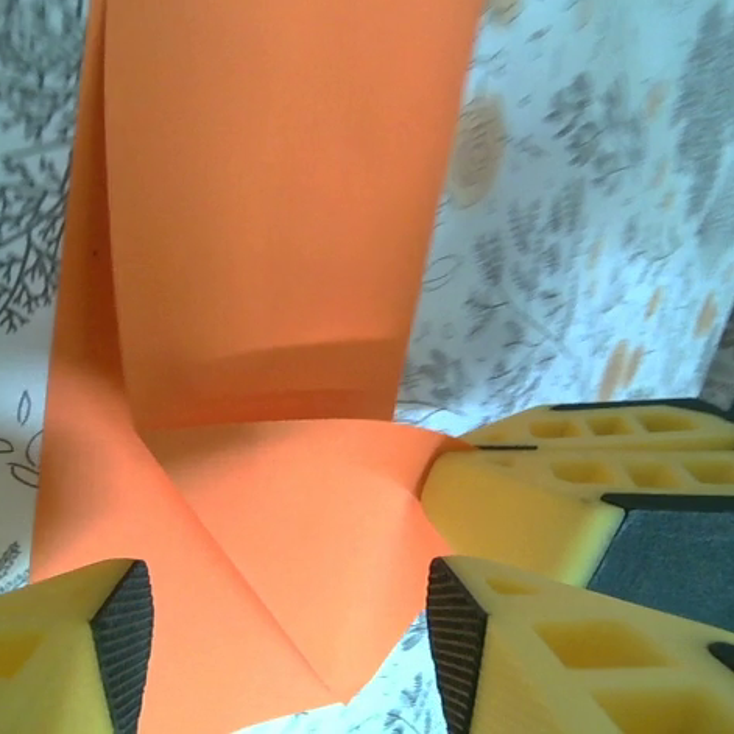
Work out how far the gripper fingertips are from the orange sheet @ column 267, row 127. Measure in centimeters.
8 centimeters
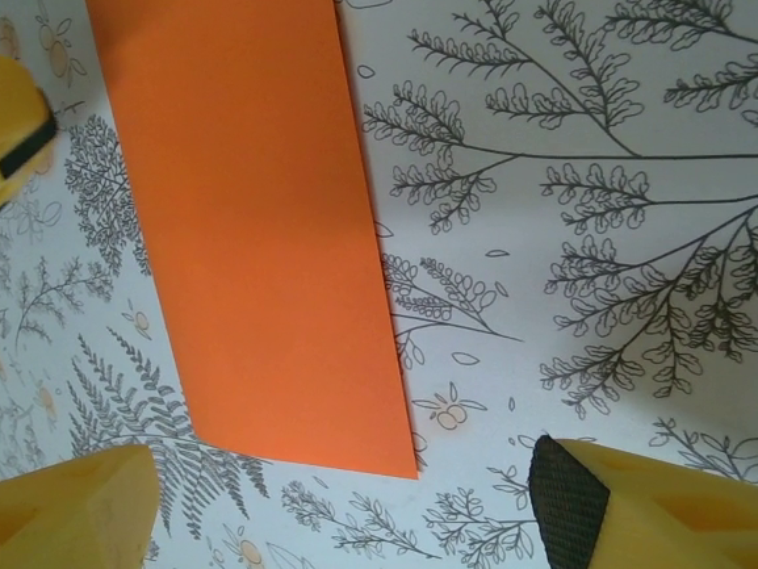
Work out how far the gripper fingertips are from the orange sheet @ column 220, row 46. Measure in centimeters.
11 centimeters
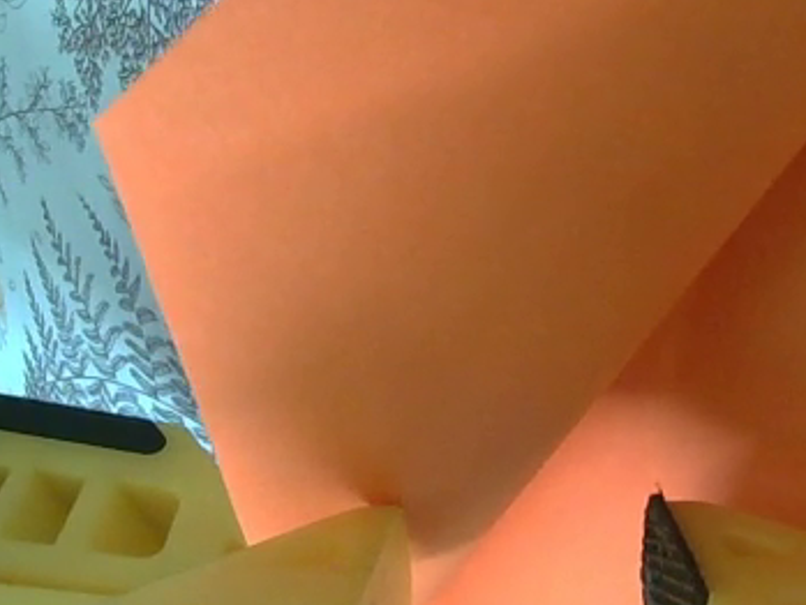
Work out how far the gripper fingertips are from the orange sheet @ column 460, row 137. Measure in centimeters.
4 centimeters
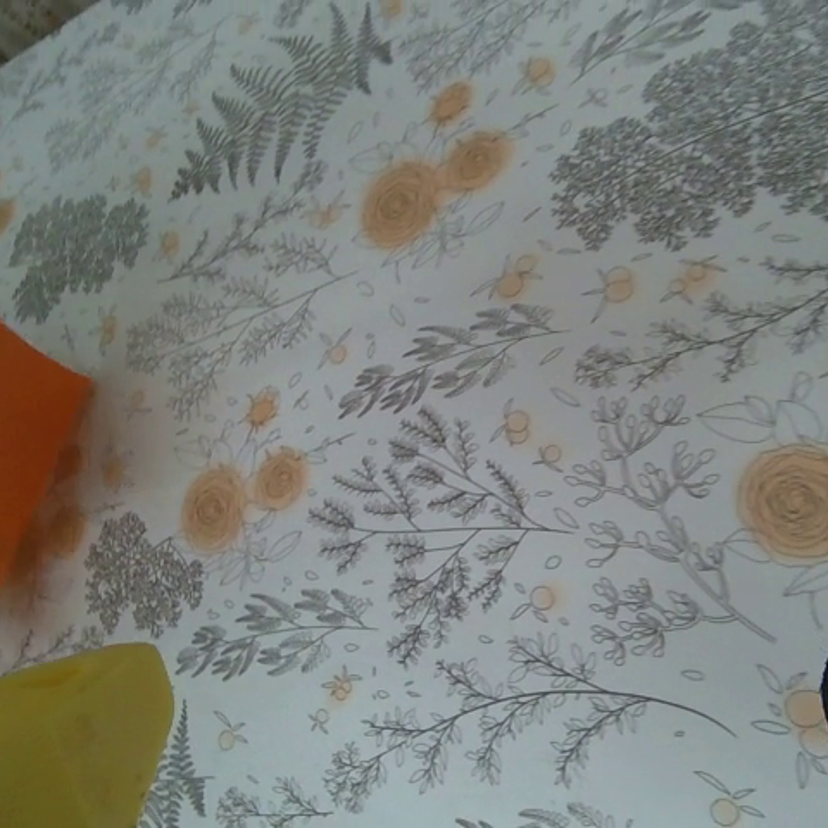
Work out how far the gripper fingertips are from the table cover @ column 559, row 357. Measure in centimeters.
19 centimeters
